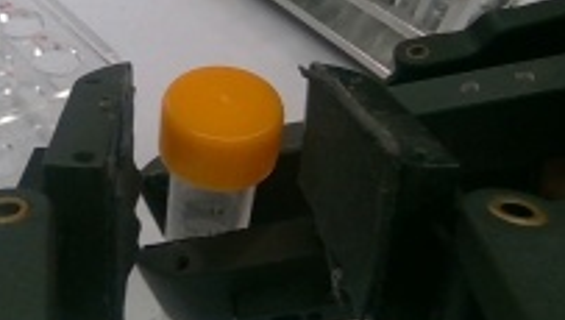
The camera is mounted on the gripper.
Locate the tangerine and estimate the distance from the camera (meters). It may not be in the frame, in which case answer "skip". skip
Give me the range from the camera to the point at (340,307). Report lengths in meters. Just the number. 0.120
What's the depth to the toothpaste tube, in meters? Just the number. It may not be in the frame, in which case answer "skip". skip
